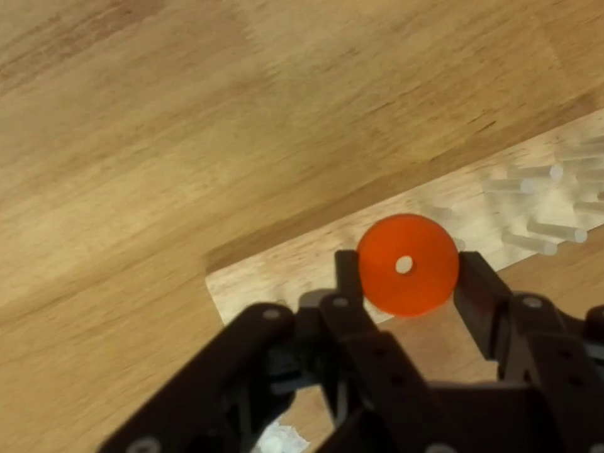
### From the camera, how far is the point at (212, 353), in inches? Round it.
About 4 inches

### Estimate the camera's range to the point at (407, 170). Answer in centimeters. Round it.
About 23 centimeters

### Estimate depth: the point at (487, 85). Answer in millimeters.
About 229 millimeters

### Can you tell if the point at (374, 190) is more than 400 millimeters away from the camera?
No

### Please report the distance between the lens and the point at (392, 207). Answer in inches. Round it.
About 9 inches

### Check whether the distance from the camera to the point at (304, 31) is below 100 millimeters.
No

